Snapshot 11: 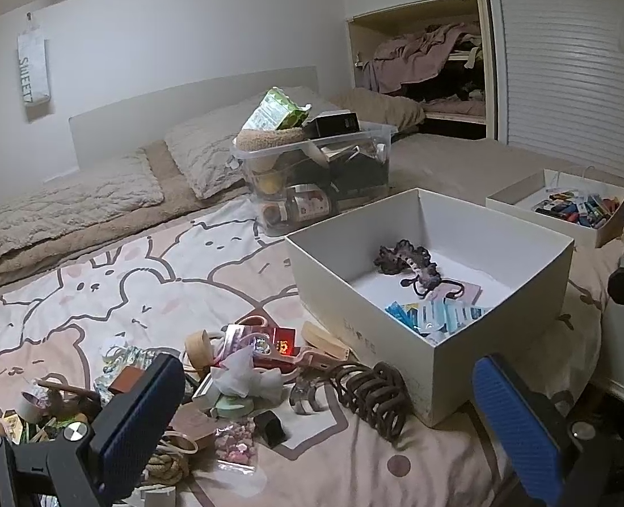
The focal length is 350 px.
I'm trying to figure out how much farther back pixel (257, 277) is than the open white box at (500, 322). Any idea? ~35 centimeters
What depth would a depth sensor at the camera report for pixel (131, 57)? ~110 centimeters
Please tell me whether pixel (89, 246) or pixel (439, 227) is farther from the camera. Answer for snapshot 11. Pixel (89, 246)
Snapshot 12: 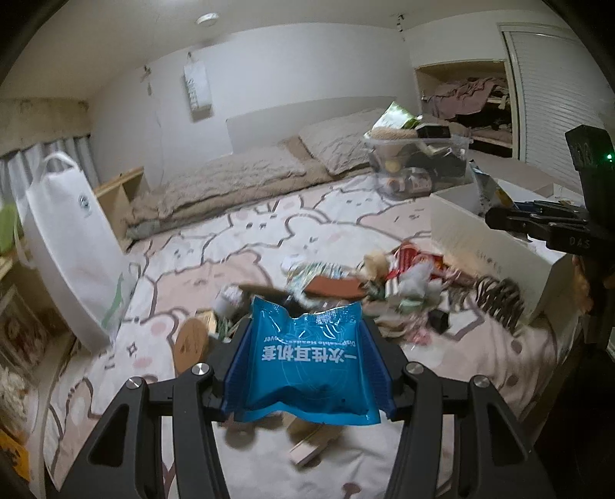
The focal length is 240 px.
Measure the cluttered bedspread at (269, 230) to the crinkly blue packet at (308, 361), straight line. ~62 centimeters
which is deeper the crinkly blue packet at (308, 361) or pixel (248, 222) Pixel (248, 222)
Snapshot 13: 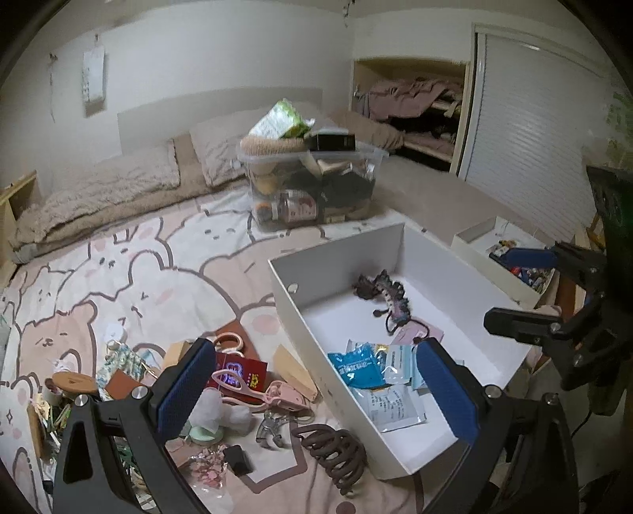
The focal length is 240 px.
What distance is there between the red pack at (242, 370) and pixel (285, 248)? ~33 centimeters
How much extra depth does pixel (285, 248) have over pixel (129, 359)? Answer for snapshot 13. ~29 centimeters
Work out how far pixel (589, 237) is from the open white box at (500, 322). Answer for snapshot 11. ~37 centimeters
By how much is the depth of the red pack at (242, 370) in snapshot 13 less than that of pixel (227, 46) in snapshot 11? 102 centimeters
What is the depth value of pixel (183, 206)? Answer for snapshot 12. ~87 centimeters
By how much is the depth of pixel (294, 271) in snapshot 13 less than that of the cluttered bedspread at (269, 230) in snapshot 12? 33 centimeters
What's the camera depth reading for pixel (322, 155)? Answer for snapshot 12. ~105 centimeters
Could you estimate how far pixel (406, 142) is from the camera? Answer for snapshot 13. ~115 centimeters
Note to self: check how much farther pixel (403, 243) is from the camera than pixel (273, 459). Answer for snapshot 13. ~22 centimeters
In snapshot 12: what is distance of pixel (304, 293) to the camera ~39 centimeters
